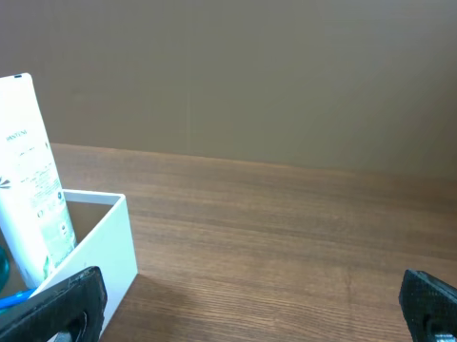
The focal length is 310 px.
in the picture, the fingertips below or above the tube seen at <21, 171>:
below
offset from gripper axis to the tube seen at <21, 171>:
7.3 in to the left / 1.1 in down
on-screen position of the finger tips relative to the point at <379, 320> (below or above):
above
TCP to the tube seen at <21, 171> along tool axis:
5.5 in
